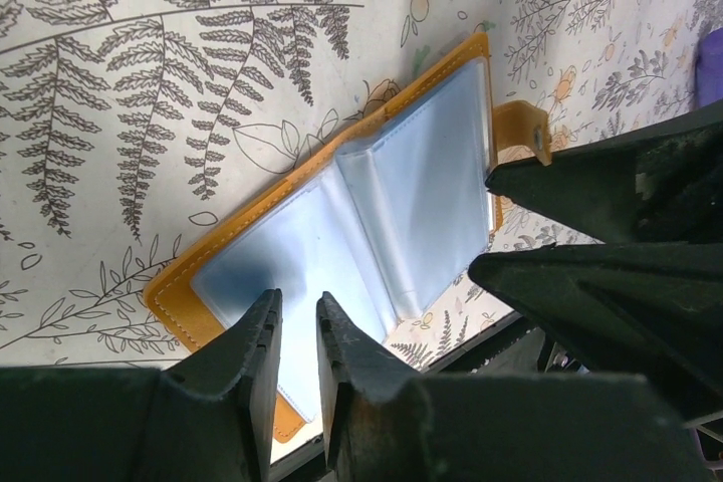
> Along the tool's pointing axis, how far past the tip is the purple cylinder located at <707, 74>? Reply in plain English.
The purple cylinder located at <707, 74> lies ahead of the gripper tips, along the gripper axis, by 9.4 in.
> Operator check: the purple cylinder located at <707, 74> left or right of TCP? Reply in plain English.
Relative to my fingers, the purple cylinder located at <707, 74> is on my right.
